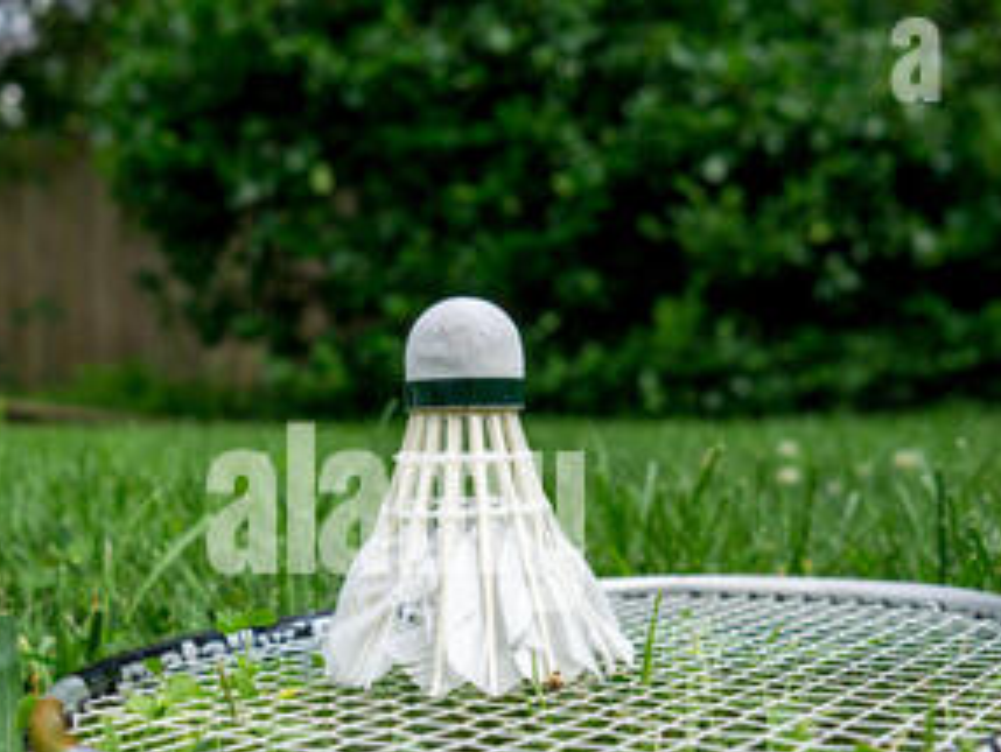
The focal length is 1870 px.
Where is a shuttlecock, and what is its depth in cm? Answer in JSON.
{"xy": [470, 536], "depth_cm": 42.6}
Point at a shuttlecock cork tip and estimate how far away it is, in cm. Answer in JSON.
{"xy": [463, 358], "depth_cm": 41.4}
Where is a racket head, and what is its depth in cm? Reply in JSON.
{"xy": [589, 746], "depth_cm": 38.5}
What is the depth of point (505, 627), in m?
0.421
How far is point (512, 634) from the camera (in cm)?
42.0
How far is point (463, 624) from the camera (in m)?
0.420
